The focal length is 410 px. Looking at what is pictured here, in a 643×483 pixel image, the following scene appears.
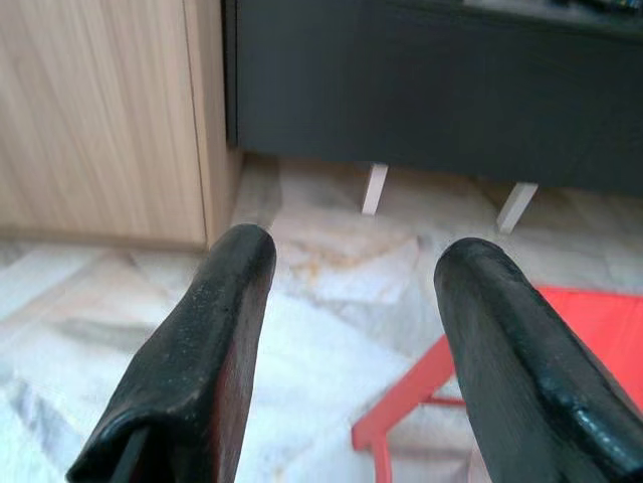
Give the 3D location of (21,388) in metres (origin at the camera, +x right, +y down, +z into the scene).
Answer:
(-0.512, 0.259, 0.692)

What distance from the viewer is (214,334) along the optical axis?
0.062 meters

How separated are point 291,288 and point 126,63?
1.781 feet

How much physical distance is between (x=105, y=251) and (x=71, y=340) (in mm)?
231

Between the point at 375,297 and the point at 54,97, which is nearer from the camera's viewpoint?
the point at 54,97

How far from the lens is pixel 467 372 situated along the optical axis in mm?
88

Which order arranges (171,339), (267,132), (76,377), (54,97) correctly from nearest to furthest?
(171,339), (54,97), (76,377), (267,132)

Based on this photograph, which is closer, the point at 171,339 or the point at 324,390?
the point at 171,339

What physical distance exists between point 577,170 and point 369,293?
1.851 ft

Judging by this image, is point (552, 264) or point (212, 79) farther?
point (552, 264)

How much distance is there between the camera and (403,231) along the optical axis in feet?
3.679

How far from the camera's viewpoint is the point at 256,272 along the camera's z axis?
8.7cm

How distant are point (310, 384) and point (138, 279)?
0.439m

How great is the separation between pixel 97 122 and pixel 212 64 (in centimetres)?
21.0

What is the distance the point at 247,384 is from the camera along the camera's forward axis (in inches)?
3.08

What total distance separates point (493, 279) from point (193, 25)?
612mm

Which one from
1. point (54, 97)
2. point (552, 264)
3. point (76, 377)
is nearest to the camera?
point (54, 97)

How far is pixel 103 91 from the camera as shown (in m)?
0.628

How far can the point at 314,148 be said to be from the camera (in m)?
0.900

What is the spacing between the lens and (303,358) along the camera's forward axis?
0.805 m

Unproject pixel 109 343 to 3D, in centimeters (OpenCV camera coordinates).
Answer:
(-40.5, 20.2, 77.1)

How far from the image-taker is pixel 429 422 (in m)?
0.747

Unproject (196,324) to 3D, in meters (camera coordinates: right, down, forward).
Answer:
(-0.020, 0.014, 0.064)
